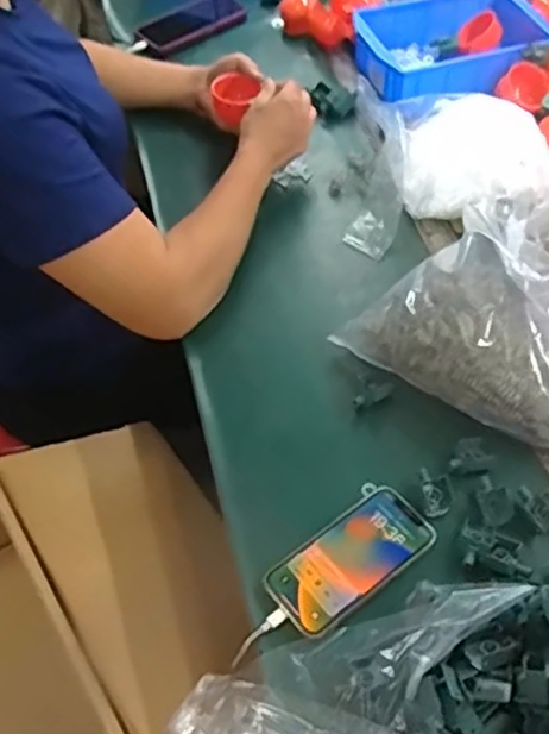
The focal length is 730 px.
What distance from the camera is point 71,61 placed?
0.875 metres

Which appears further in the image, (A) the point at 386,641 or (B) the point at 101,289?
(B) the point at 101,289

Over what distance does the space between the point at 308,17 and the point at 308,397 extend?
64.6 centimetres

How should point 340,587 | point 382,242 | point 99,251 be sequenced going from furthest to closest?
1. point 382,242
2. point 99,251
3. point 340,587

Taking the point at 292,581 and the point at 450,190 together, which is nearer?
the point at 292,581

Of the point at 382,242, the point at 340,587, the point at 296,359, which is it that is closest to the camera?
the point at 340,587

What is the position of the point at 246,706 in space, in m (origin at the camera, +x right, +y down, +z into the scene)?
(-0.022, 0.266, 0.562)

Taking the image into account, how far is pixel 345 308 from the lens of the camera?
0.829 metres

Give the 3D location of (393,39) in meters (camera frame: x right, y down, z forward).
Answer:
(0.176, -0.475, 1.099)

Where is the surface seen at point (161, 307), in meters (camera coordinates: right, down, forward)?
(-0.111, -0.057, 0.738)

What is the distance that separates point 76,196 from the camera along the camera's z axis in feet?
2.347

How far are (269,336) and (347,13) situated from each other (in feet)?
1.838

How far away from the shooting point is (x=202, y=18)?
3.995 feet

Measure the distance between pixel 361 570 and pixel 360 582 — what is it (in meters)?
0.010

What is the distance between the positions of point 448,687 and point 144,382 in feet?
1.785

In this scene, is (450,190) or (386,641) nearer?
(386,641)

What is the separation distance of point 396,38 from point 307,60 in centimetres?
13.4

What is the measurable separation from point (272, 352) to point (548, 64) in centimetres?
54.9

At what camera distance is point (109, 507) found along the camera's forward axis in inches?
32.48

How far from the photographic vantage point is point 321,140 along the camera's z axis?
102.3 centimetres

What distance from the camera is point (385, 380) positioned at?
2.454 ft

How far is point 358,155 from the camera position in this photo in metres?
0.965

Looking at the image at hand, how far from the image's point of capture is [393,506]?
656mm
